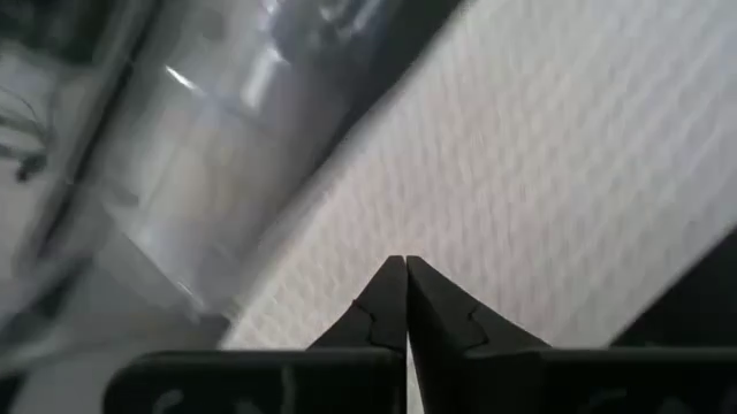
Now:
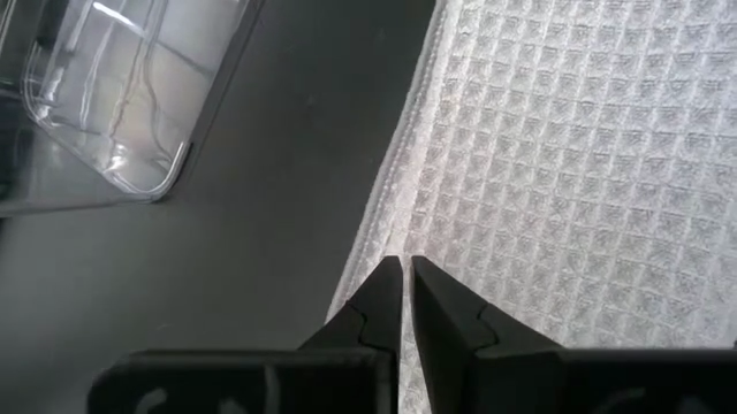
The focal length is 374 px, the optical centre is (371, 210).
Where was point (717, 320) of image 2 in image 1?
out of view
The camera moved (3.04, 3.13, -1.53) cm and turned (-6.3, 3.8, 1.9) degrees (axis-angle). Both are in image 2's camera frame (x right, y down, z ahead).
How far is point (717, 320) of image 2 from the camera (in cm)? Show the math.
Same point in image 1: out of view, so can't triangulate
Depth by eye ~ 10.9 cm
